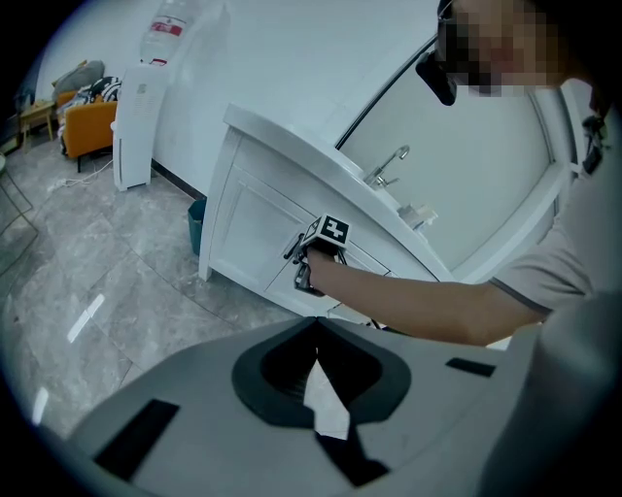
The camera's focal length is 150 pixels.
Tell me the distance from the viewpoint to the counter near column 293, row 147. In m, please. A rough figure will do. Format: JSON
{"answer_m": 0.27}
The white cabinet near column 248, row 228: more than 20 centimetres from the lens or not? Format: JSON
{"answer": true}
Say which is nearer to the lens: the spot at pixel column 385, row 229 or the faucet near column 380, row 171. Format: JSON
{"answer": "spot at pixel column 385, row 229"}
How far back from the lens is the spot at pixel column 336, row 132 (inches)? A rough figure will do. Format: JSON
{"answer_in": 24}
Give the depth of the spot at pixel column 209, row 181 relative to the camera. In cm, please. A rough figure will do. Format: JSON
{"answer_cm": 86}
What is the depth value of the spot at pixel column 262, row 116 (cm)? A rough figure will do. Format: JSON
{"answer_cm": 23}
